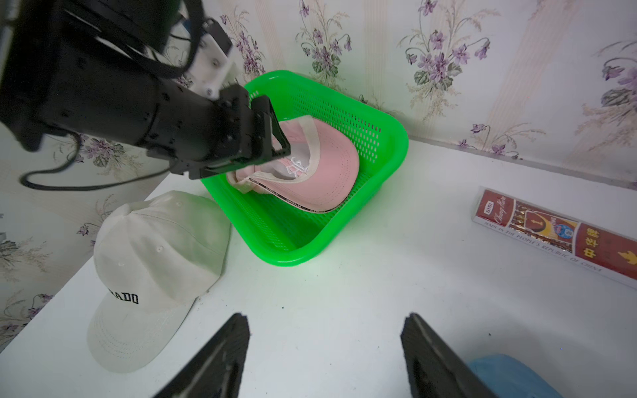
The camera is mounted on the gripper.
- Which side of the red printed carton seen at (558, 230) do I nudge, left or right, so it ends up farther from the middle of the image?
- Left.
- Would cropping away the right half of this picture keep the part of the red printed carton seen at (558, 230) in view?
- No.
